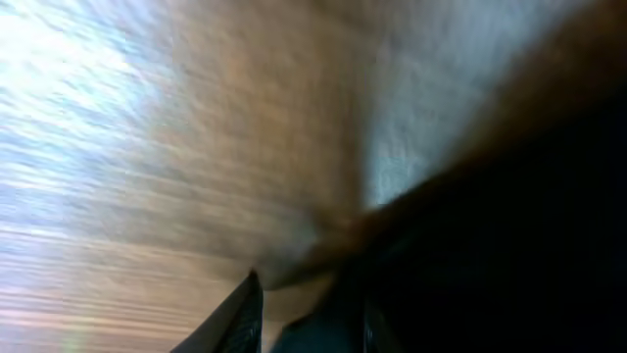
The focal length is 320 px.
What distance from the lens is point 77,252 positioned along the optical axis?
3.12 inches

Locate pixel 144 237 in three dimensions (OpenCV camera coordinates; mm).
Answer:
(-42, 15, 77)

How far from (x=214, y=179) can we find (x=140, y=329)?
87mm

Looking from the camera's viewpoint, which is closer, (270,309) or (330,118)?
(330,118)

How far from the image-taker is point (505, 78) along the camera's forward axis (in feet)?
0.179

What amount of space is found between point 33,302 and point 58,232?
42 millimetres

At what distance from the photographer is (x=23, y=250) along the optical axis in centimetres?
7.7

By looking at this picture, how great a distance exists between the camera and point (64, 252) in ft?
0.258

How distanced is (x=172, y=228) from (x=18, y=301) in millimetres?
63

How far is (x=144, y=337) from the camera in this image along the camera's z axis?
122 millimetres

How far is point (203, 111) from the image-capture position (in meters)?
0.054

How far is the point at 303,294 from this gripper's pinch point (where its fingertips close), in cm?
1.1

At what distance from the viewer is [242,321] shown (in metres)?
0.070

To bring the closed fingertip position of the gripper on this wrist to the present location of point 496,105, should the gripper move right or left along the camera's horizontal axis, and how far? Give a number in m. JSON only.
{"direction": "right", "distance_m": 0.035}

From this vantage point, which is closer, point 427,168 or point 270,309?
point 427,168

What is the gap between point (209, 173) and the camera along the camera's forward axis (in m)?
0.064

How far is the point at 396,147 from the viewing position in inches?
2.50

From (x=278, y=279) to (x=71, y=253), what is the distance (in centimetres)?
5.5

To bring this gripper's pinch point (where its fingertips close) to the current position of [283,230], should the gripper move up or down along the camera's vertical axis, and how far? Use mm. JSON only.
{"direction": "up", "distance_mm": 20}

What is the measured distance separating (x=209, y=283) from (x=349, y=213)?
50mm

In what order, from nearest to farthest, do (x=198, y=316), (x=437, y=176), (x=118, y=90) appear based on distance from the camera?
(x=118, y=90), (x=437, y=176), (x=198, y=316)

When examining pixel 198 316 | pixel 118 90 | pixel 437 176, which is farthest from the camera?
pixel 198 316

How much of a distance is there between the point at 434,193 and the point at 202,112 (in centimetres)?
5.4

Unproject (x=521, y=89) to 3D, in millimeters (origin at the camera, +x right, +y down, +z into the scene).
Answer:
(37, -16, 56)

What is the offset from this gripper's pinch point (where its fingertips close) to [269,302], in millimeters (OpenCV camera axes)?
(-14, 8, 12)

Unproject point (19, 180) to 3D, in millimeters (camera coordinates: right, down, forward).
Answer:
(-57, 1, 61)

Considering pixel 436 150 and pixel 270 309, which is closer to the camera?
pixel 436 150
